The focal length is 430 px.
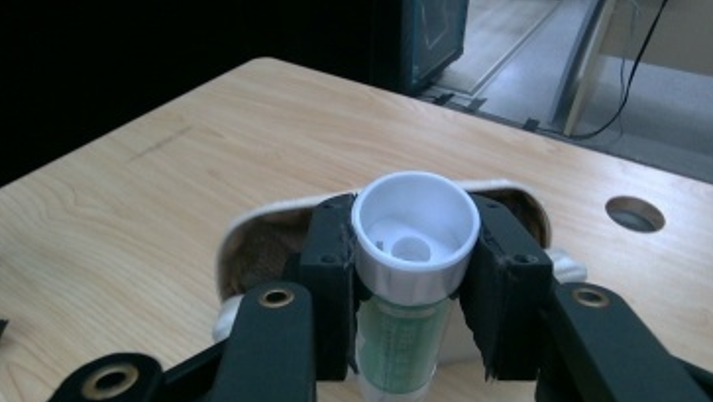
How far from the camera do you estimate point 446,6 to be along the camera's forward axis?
178.7 cm

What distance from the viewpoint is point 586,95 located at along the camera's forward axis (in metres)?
1.552

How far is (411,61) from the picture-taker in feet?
5.397

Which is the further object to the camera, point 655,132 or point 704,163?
point 655,132

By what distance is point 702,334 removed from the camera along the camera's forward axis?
0.949 feet

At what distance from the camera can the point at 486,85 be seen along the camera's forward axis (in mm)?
1927

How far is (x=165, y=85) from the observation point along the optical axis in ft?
3.809

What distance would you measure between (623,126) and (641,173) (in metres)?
1.442

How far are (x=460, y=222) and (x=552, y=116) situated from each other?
70.58 inches

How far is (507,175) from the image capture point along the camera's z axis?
1.412 feet

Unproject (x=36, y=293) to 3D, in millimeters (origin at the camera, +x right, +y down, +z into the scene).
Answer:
(-254, 73, 345)

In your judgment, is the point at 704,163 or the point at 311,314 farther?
the point at 704,163

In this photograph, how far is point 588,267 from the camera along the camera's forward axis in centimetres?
33.8

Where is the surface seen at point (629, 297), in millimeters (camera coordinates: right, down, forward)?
(208, 73, 315)

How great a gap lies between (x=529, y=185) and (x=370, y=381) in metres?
0.341

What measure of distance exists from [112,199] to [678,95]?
2.181 m

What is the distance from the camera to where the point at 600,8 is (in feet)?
4.614

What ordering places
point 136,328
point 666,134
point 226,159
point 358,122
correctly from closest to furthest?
point 136,328, point 226,159, point 358,122, point 666,134

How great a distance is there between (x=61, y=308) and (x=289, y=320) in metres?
0.349

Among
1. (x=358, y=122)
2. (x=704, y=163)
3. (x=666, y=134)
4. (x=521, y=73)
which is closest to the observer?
(x=358, y=122)

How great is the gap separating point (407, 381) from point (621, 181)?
0.394m

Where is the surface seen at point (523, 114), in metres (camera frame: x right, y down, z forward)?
(0.685, -0.355, 1.726)

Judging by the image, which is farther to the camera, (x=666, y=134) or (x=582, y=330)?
(x=666, y=134)
